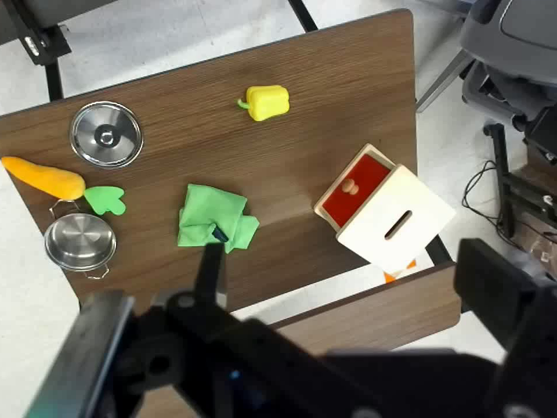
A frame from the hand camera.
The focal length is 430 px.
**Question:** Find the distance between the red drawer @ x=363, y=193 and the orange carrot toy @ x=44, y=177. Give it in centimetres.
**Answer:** 45.7 cm

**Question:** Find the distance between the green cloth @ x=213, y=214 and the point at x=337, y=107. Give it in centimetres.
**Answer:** 25.1 cm

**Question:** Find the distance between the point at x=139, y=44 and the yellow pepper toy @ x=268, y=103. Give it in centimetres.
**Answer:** 71.4 cm

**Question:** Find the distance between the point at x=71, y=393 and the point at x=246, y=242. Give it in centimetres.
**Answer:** 61.6 cm

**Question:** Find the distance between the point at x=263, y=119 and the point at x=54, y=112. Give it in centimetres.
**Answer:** 28.1 cm

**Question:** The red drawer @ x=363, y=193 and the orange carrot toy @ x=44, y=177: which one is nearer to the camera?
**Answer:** the orange carrot toy

